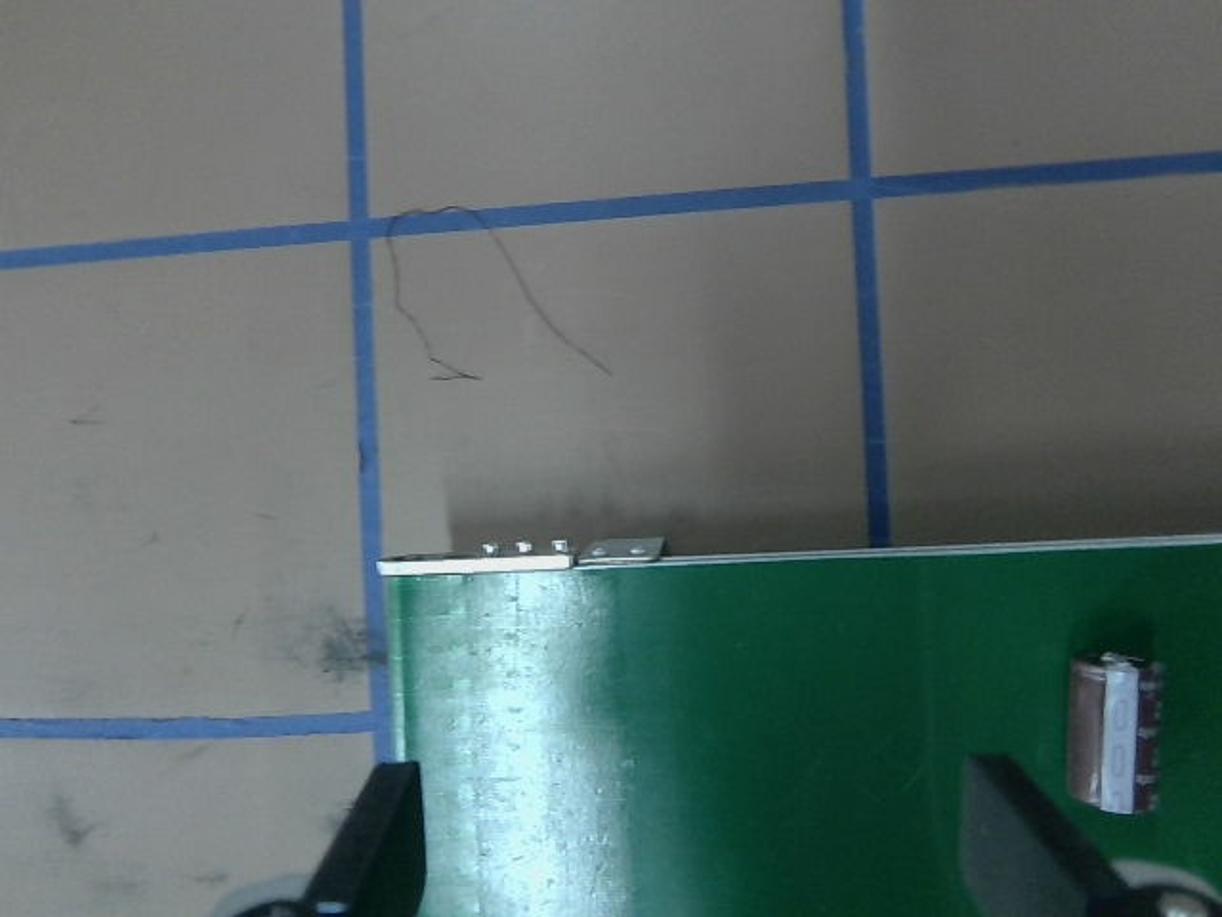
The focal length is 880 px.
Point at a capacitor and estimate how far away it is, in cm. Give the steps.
Position in the image: (1114, 686)
Edges: (1110, 810), (1117, 654)
Span in the image = sqrt((1117 - 1110)**2 + (810 - 654)**2) = 156 px
Actual span ~ 5.9 cm
Depth = focal length * actual span / span in the image = 880 * 5.9 / 156 = 33.3 cm
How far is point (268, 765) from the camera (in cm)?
44.0
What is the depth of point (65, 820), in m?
0.451
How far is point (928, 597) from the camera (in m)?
0.341
